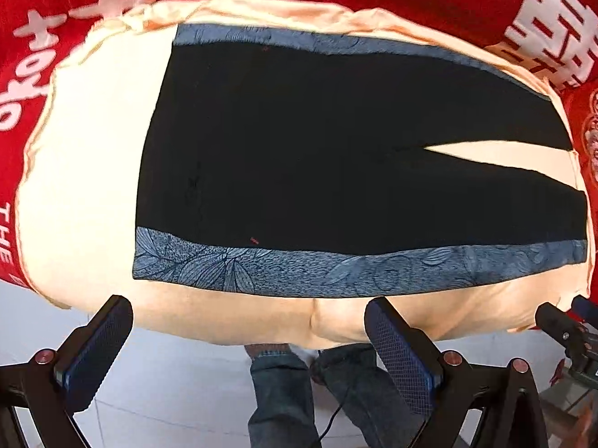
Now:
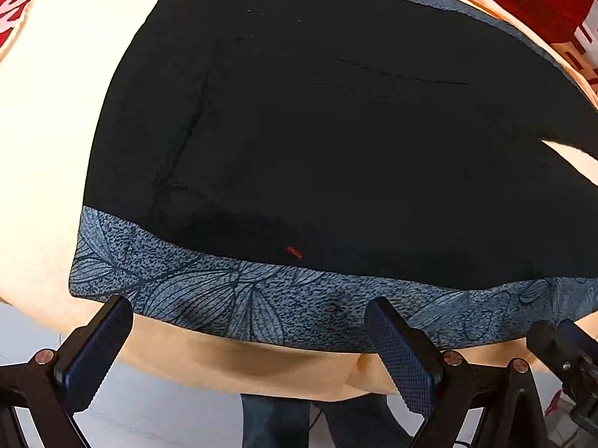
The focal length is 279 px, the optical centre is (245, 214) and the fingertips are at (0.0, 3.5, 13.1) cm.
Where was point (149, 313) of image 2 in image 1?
[181, 280]
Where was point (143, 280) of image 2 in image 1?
[177, 263]
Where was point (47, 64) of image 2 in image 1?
[88, 131]
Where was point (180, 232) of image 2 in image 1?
[194, 235]
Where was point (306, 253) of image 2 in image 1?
[260, 239]
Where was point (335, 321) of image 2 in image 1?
[281, 276]
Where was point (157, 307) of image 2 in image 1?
[185, 276]
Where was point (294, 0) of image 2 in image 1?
[251, 75]
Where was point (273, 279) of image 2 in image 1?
[244, 255]
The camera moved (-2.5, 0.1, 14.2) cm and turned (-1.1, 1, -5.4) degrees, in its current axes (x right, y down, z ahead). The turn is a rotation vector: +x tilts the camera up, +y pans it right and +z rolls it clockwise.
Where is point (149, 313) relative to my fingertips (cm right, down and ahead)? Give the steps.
In image 1: (181, 280)
Lens distortion: too large to triangulate
Estimated depth ~ 15.3 cm
Right of the camera ~ -5.7 cm
Down from the camera ~ 5.9 cm
From the fingertips = (right, down, depth) - fingertips = (-5.7, 5.9, 15.3) - (0.0, 3.5, 13.1) = (-5.7, 2.4, 2.2) cm
Between the fingers? no
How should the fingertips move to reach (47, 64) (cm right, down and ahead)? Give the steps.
In image 1: (88, 131)
Lens distortion: too large to triangulate
Estimated depth ~ 18.3 cm
Right of the camera ~ -18.6 cm
Down from the camera ~ -14.1 cm
From the fingertips = (right, down, depth) - fingertips = (-18.6, -14.1, 18.3) - (0.0, 3.5, 13.1) = (-18.6, -17.6, 5.2) cm
Between the fingers? no
